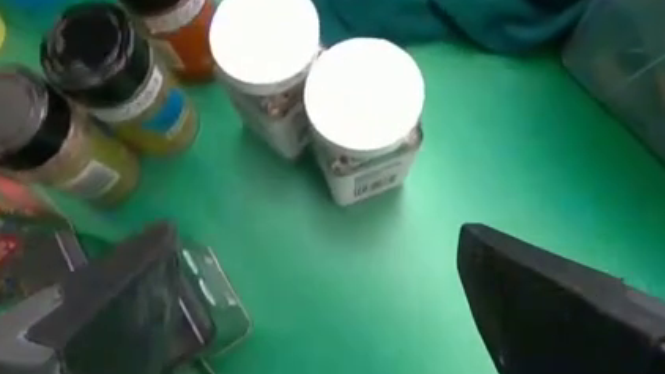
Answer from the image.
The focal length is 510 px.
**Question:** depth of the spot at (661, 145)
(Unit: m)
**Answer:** 0.288 m

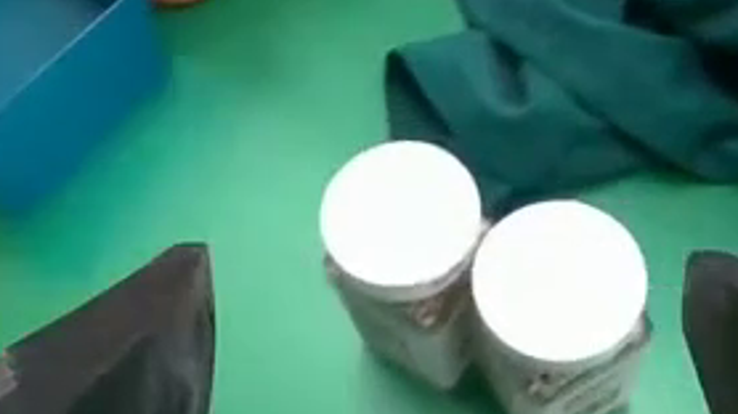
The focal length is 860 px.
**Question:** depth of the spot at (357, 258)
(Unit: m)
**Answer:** 0.246 m

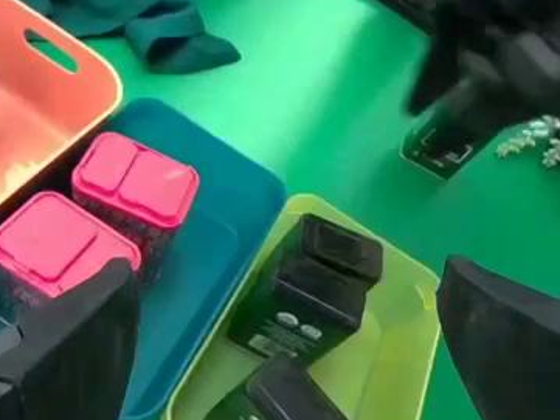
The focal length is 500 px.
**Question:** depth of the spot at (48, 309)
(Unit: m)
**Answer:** 0.077 m

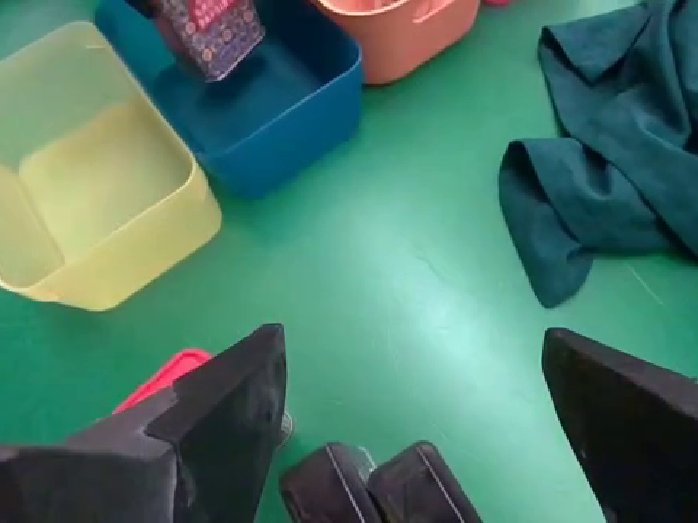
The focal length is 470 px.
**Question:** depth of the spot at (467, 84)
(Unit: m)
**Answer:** 0.368 m

